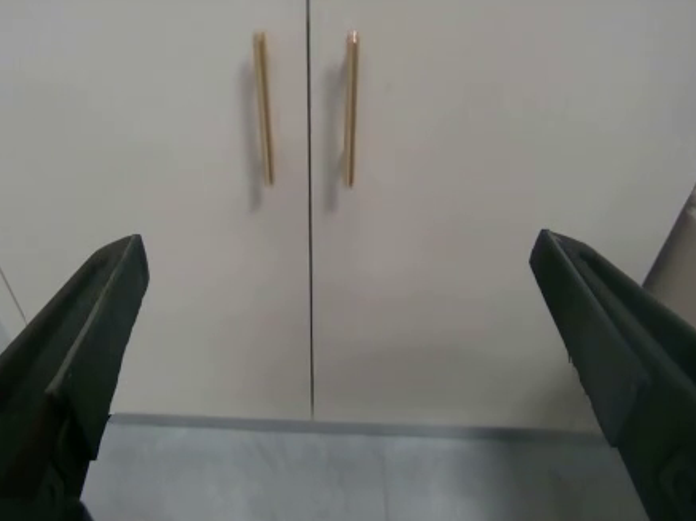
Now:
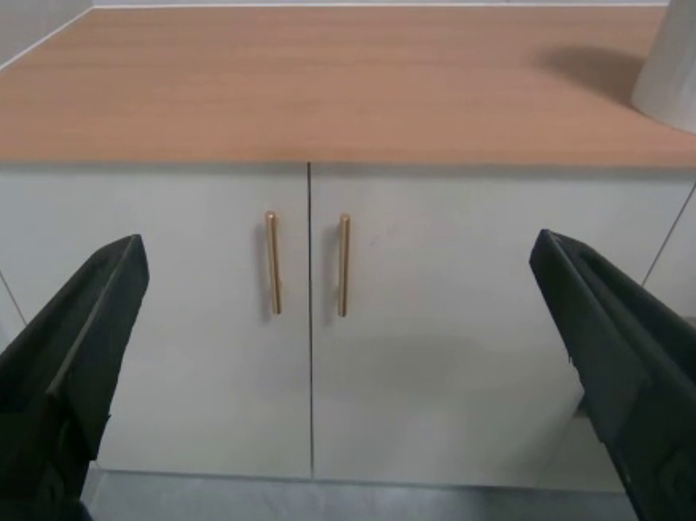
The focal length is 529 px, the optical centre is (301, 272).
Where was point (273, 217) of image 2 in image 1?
[262, 41]
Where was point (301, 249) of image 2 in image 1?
[299, 96]
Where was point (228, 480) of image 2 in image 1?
[220, 430]
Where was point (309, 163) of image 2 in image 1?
out of view
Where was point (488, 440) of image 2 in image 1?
[515, 368]
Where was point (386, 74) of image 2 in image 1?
out of view
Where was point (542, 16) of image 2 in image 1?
out of view
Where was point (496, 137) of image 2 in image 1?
out of view
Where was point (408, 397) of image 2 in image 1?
[425, 310]
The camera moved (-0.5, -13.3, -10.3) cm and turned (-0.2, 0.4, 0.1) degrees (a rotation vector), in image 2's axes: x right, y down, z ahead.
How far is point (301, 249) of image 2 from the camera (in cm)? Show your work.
Match in image 1: (299, 96)
Lens distortion: small
With the camera's turn undone = (299, 96) rotated by (0.2, -0.4, -0.1) degrees = (295, 94)
Shift in y = 94 - 249 = -155 px
Pixels from centre = 94 - 272 = -178 px
Depth = (focal length × move down - pixels from centre × move ahead) / shift = (529 × (-13.3) - (-178) × (-10.3)) / (-155) = (-7035.7 - 1833.4) / (-155) = -8869.1 / (-155) = 57.2 cm
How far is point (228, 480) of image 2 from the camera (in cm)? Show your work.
Match in image 1: (220, 430)
Lens distortion: small
With the camera's turn undone = (220, 430) rotated by (0.2, -0.4, -0.1) degrees = (217, 428)
Shift in y = 428 - 480 = -52 px
Pixels from centre = 428 - 272 = 156 px
Depth = (focal length × move down - pixels from centre × move ahead) / shift = (529 × (-13.3) - 156 × (-10.3)) / (-52) = (-7035.7 - (-1606.8)) / (-52) = -5428.9 / (-52) = 104.4 cm
